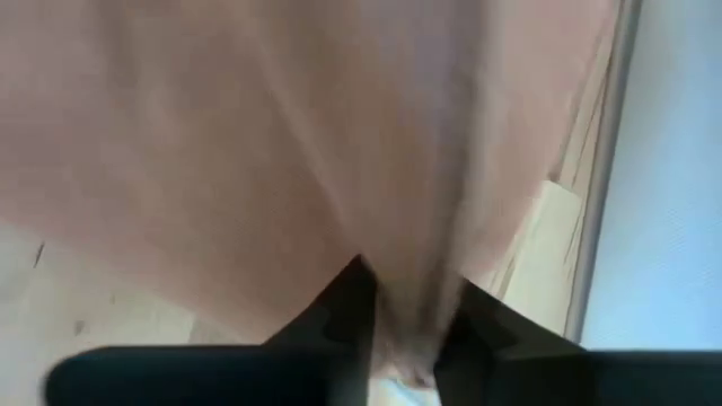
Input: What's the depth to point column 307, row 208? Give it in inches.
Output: 5.2 inches
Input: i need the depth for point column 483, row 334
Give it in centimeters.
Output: 6.2 centimeters
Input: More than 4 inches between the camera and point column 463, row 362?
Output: no
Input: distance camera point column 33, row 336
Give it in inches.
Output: 4.1 inches
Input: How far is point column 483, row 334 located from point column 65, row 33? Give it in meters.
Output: 0.127 meters
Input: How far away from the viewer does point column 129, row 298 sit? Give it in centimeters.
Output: 11.4 centimeters
